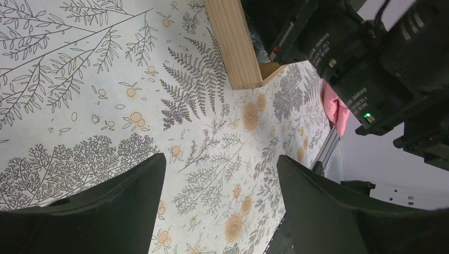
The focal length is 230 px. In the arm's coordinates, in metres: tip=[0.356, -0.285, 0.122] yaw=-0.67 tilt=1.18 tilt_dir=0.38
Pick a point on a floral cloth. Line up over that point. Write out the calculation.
Floral cloth: at (117, 94)
Spot straight below the gripper: (134, 152)
Gap right in the picture ≈ -0.019 m
Gap up in the picture ≈ 0.053 m
Picture right, in the arm's axes = (cos(yaw), sin(yaw)) = (cos(-0.67), sin(-0.67)) = (0.784, -0.621)
Picture up, in the arm's axes = (-sin(yaw), cos(yaw)) = (0.621, 0.784)
Move = gap right × picture right + gap up × picture up = -0.019 × (0.784, -0.621) + 0.053 × (0.621, 0.784) = (0.018, 0.053) m
New position = tip + move = (0.356, -0.285) + (0.018, 0.053) = (0.374, -0.232) m
Distance to move = √(0.018² + 0.053²) = 0.056 m
Already lined up (within 0.02 m)? 0.056 ≥ 0.02, so no
